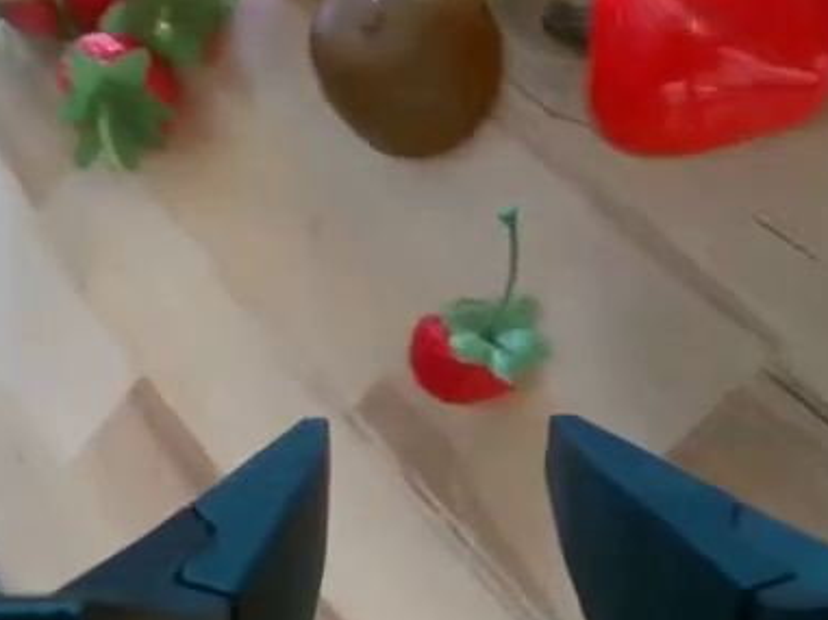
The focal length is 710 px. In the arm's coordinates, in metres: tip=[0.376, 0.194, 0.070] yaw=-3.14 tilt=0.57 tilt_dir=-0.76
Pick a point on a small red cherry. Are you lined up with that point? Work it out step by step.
Small red cherry: at (468, 349)
Spot straight below the gripper: (550, 399)
Offset right in the image ≈ -0.016 m
Offset up in the image ≈ 0.013 m
Image right, in the arm's axes = (cos(yaw), sin(yaw)) = (cos(-3.14), sin(-3.14)) = (-1.000, -0.002)
Image up, in the arm's axes = (-sin(yaw), cos(yaw)) = (0.002, -1.000)
Move = offset right × image right + offset up × image up = -0.016 × (-1.000, -0.002) + 0.013 × (0.002, -1.000) = (0.016, -0.013) m
Target = tip + move = (0.376, 0.194) + (0.016, -0.013) = (0.392, 0.181) m
Distance to move = √(0.016² + (-0.013)²) = 0.021 m
Lined up (within 0.02 m)? 0.021 ≥ 0.02, so no
